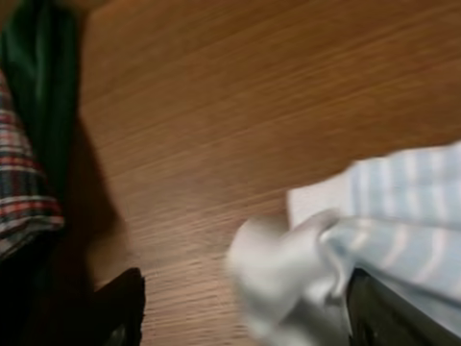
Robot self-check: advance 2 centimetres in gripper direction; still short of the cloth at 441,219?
yes
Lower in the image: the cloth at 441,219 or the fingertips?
the fingertips
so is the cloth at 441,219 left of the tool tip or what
no
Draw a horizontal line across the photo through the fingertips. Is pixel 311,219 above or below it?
above
